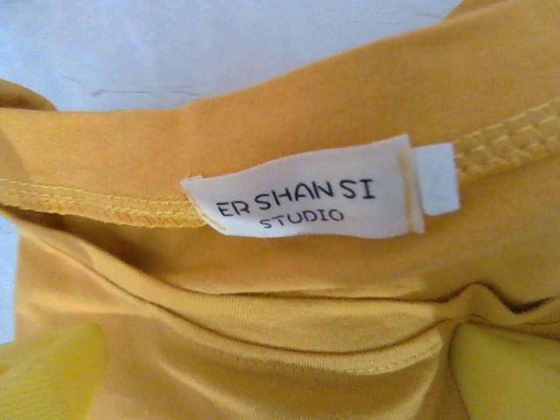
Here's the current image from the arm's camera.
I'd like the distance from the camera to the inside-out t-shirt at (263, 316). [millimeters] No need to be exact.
102 millimetres
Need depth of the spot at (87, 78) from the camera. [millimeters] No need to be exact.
163 millimetres
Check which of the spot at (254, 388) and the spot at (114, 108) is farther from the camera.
the spot at (114, 108)
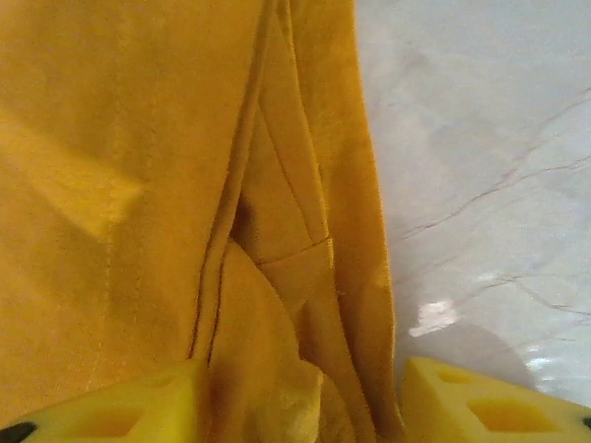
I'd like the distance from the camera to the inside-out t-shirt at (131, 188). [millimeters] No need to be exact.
100 millimetres
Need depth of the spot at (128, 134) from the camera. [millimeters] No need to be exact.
98 millimetres
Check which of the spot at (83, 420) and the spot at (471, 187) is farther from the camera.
the spot at (471, 187)
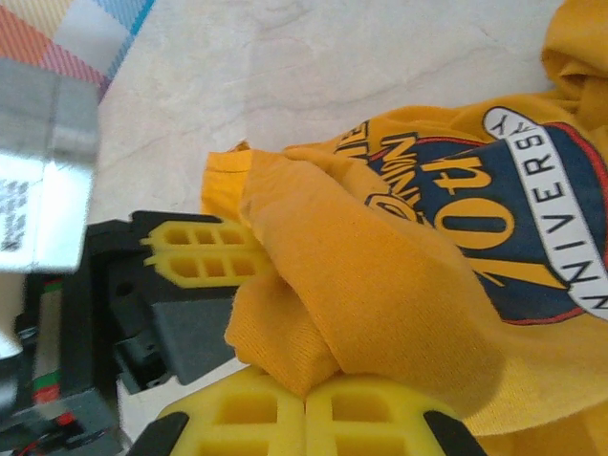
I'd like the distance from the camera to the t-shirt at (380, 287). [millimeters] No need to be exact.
84 millimetres
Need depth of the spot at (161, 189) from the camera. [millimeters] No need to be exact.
432 millimetres
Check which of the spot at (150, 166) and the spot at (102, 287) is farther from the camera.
the spot at (150, 166)
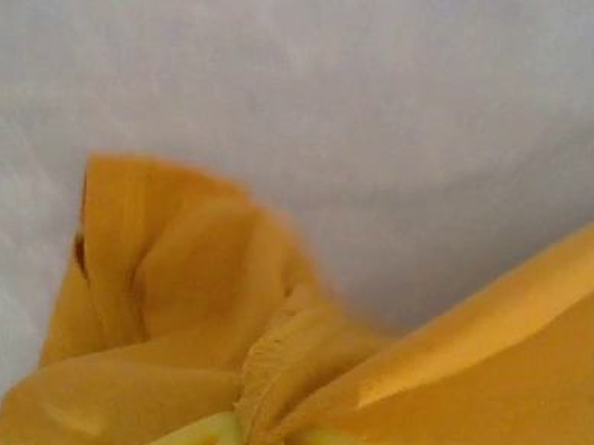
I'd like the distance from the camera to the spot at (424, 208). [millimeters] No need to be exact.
267 millimetres
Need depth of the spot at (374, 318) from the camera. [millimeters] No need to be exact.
249 millimetres
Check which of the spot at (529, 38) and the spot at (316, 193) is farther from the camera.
the spot at (529, 38)
